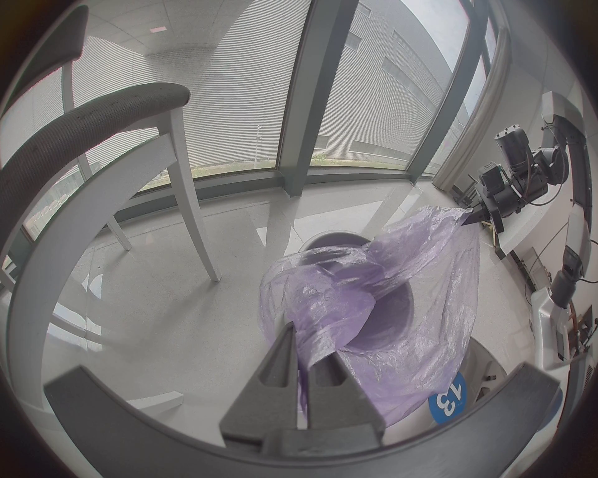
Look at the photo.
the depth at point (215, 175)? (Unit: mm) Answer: 620 mm
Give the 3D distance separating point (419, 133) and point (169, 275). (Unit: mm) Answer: 1826 mm
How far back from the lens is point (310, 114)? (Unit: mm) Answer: 469 mm
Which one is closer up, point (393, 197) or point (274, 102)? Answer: point (274, 102)
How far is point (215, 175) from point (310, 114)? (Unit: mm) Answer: 454 mm
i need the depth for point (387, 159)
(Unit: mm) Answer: 1092 mm
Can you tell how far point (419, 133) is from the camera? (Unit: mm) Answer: 1004 mm
